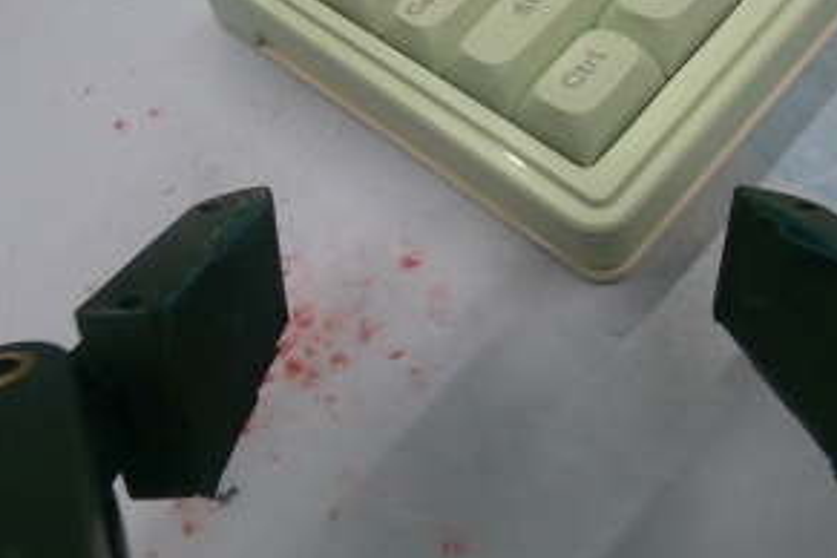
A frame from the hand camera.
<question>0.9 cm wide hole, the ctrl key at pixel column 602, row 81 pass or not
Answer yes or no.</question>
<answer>No.</answer>
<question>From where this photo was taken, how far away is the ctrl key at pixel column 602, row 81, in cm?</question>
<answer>10.7 cm.</answer>
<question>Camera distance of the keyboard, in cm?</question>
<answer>11.2 cm.</answer>
